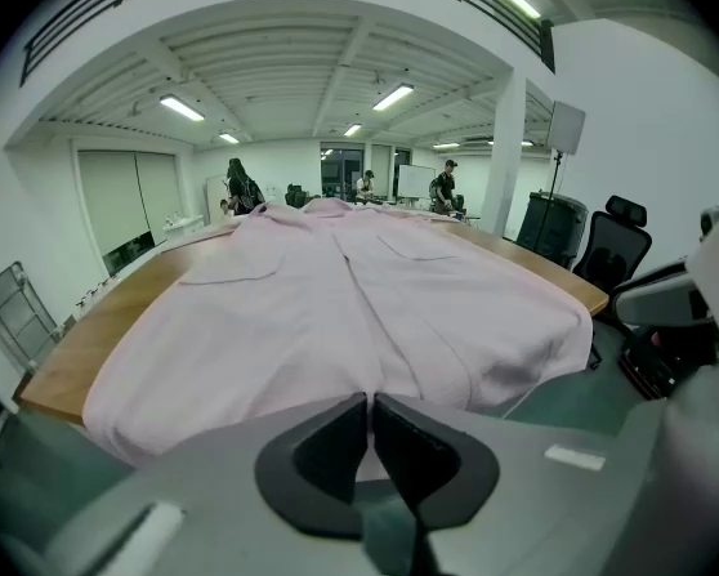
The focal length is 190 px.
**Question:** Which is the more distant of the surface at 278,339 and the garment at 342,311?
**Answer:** the garment at 342,311

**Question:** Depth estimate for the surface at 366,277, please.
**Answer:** 24.8 centimeters

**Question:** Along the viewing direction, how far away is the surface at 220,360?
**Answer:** 12.7 centimeters

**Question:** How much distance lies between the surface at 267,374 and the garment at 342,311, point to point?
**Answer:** 8.9 centimeters

